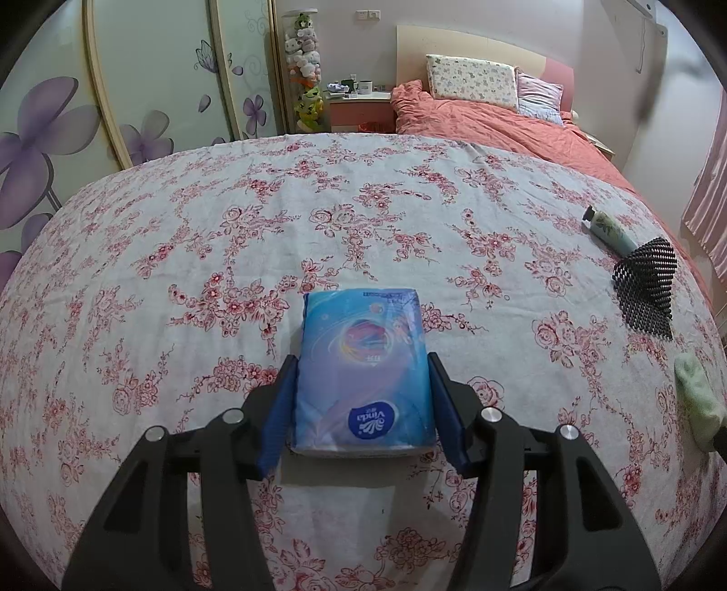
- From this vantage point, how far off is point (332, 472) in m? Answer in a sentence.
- The depth at point (332, 472) is 0.097m.
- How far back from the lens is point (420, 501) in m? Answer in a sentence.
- The depth of point (420, 501) is 0.088m.
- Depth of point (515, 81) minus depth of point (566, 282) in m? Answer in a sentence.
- How much farther point (515, 81) is than point (566, 282) from the camera: 1.168m.
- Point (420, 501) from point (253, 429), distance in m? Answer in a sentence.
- The straight-line distance between point (420, 501) and point (253, 429) is 0.072m.
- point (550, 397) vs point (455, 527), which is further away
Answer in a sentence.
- From the camera's viewpoint, the farther of point (550, 397) and point (455, 527) is point (550, 397).
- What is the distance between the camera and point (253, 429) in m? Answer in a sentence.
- From the lens, point (253, 429) is about 0.072m away.
